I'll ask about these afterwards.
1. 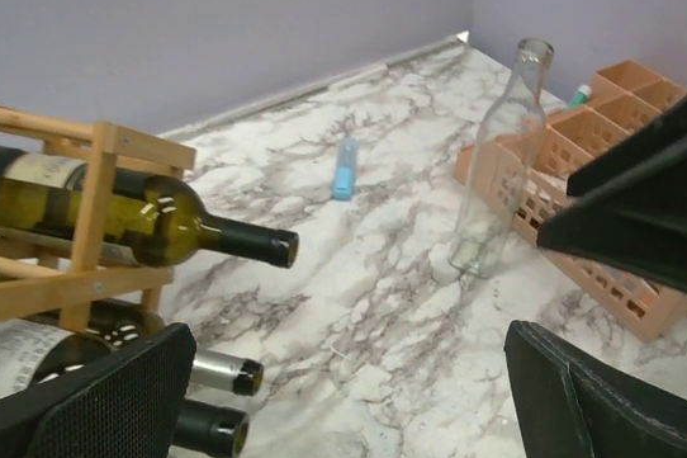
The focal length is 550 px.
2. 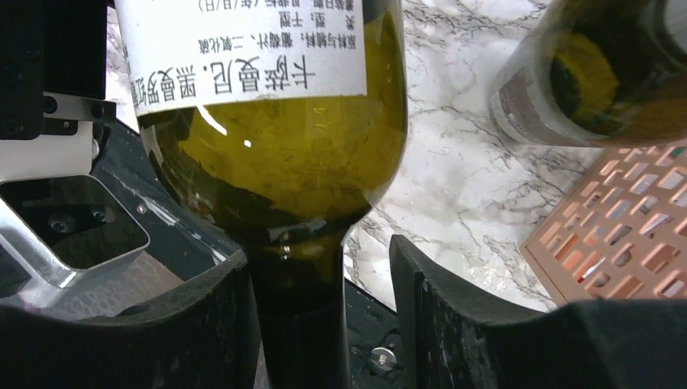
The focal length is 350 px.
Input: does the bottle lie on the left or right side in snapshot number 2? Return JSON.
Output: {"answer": "right"}
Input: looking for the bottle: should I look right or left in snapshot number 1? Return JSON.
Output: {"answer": "right"}
